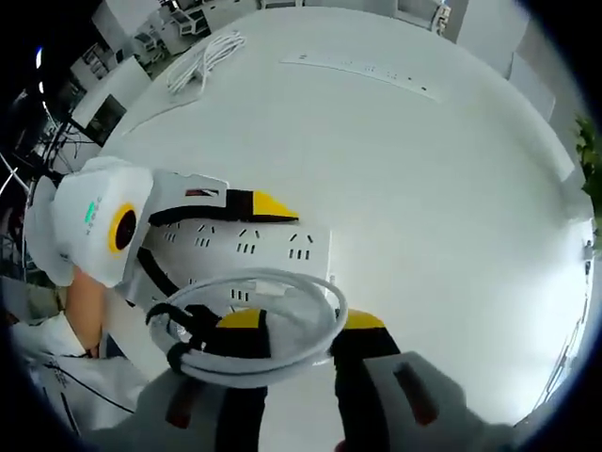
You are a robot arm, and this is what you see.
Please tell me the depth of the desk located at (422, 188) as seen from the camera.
19.1 cm
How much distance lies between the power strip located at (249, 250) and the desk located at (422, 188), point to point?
19.3 cm
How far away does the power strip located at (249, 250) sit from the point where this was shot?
16.6 cm
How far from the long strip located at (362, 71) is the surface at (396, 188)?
23.5 cm
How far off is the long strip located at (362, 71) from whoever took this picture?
25.5 cm
